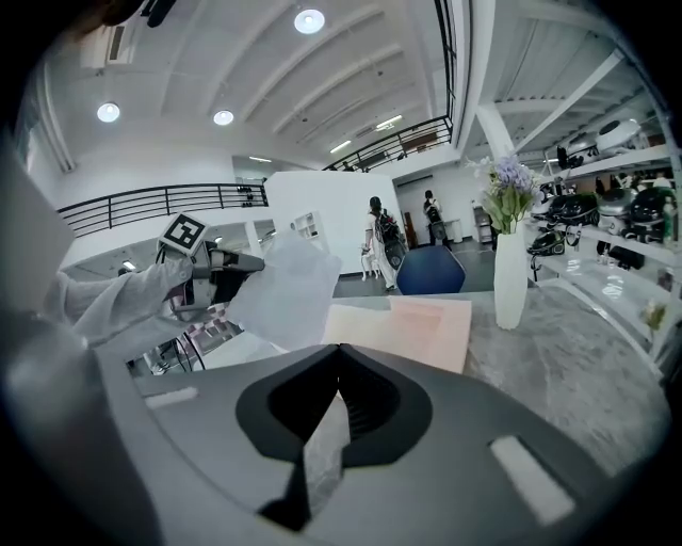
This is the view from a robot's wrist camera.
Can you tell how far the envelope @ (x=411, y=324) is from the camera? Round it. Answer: 0.38 m
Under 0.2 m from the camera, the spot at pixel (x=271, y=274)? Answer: no
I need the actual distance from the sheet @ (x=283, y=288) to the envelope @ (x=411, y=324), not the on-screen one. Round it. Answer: 0.32 m
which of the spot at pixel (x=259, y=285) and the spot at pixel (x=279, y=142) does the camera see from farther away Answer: the spot at pixel (x=279, y=142)
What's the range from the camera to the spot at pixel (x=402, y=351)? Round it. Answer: 0.30 m
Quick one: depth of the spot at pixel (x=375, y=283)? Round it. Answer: 3.10 m
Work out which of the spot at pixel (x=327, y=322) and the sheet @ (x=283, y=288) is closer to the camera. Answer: the sheet @ (x=283, y=288)
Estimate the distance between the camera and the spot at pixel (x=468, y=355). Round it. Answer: 0.25 m
